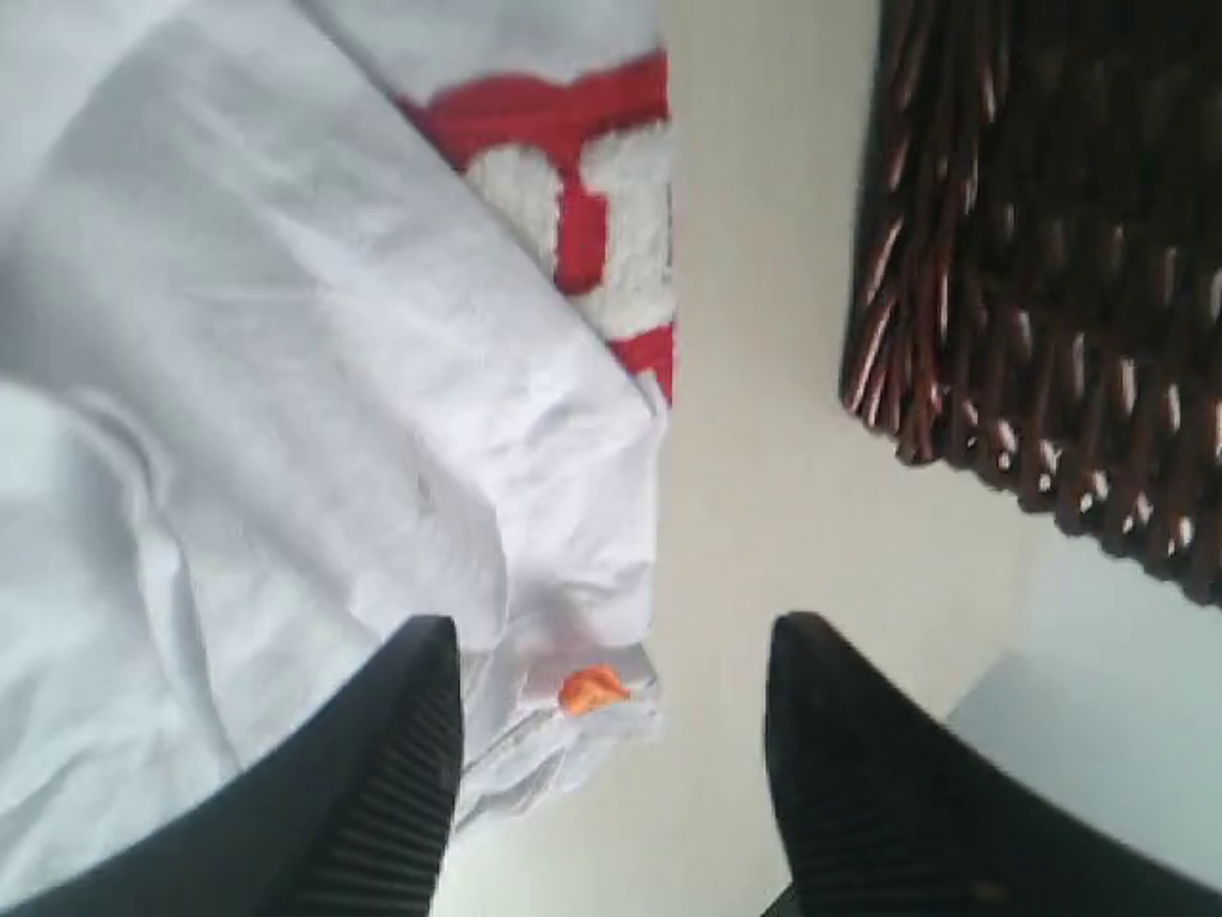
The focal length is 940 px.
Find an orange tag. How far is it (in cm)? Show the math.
Location: (592, 688)
Endpoints: (560, 699), (620, 679)
Apparent span = √((620 − 560)² + (699 − 679)²) = 63 px
Actual span ≈ 1.9 cm
Distance = focal length × actual span ÷ apparent span = 940 × 1.9 ÷ 63 = 28.3 cm
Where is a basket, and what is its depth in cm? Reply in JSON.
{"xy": [1033, 348], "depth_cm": 28.4}
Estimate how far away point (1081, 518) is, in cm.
31.2
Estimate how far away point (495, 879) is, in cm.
36.0
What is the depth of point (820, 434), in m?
0.366
